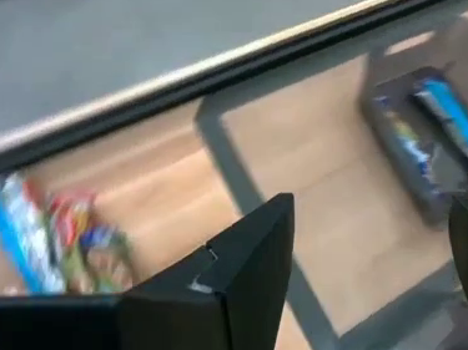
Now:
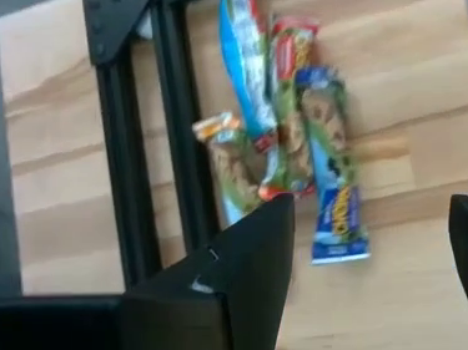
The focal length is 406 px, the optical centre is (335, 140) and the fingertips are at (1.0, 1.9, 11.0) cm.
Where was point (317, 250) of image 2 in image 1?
out of view
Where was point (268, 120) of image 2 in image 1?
[58, 283]
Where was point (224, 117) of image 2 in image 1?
[7, 291]
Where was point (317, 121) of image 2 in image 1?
[105, 271]
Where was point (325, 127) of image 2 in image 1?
[113, 275]
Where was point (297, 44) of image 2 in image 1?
[76, 214]
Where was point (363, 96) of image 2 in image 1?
[142, 242]
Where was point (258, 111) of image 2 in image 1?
[46, 278]
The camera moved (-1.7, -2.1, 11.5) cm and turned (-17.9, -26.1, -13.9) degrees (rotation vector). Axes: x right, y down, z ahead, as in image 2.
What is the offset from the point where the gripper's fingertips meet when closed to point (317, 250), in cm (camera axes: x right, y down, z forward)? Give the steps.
Same point in image 1: out of view, so can't triangulate
Estimated depth ≈ 26.8 cm
Right of the camera = (x - centre x) · depth / focal length = (317 - 335) · 26.8 / 406 = -1.2 cm
Down from the camera = (y - centre y) · depth / focal length = (250 - 140) · 26.8 / 406 = 7.3 cm
Offset = (right, down, depth) - fingertips = (-1.2, 7.3, 26.8) - (1.0, 1.9, 11.0) = (-2.2, 5.4, 15.8) cm
Between the fingers? no
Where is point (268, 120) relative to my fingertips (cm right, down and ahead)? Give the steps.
Same point in image 1: (58, 283)
Lens distortion: small, but there's too little parallax to triangulate reliably
Estimated depth ≈ 27.9 cm
Right of the camera = (x - centre x) · depth / focal length = (268 - 335) · 27.9 / 406 = -4.6 cm
Down from the camera = (y - centre y) · depth / focal length = (120 - 140) · 27.9 / 406 = -1.4 cm
Offset = (right, down, depth) - fingertips = (-4.6, -1.4, 27.9) - (1.0, 1.9, 11.0) = (-5.6, -3.3, 16.9) cm
Between the fingers? no
